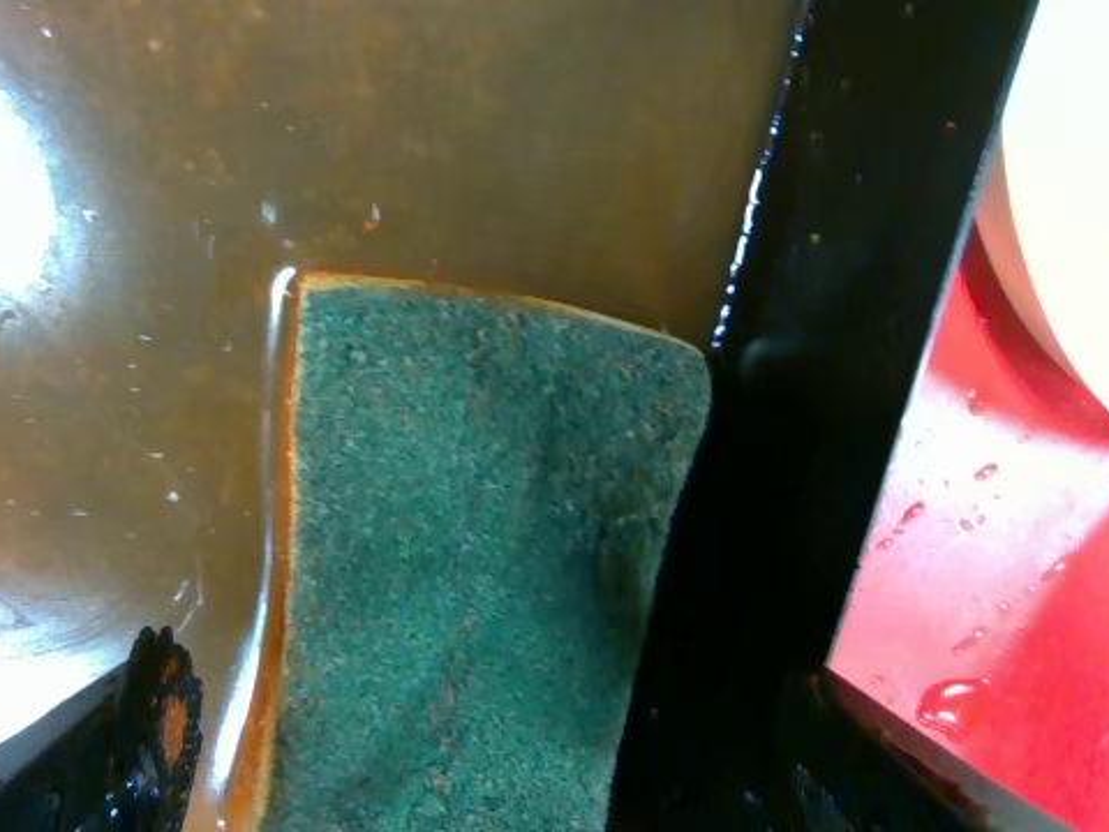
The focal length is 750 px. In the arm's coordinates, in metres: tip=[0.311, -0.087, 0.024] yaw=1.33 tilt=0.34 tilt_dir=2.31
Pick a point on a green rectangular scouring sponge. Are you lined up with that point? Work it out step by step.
Green rectangular scouring sponge: at (477, 555)
Spot straight below the gripper: (448, 628)
Offset right in the picture ≈ 0.004 m
Offset up in the picture ≈ 0.011 m
Picture right, in the arm's axes = (cos(yaw), sin(yaw)) = (cos(1.33), sin(1.33)) = (0.238, 0.971)
Picture up, in the arm's axes = (-sin(yaw), cos(yaw)) = (-0.971, 0.238)
Move = offset right × picture right + offset up × picture up = 0.004 × (0.238, 0.971) + 0.011 × (-0.971, 0.238) = (-0.010, 0.007) m
New position = tip + move = (0.311, -0.087) + (-0.010, 0.007) = (0.301, -0.080) m
Length of the move = √((-0.010)² + 0.007²) = 0.012 m
Lined up (within 0.02 m)? 0.012 < 0.02, so yes
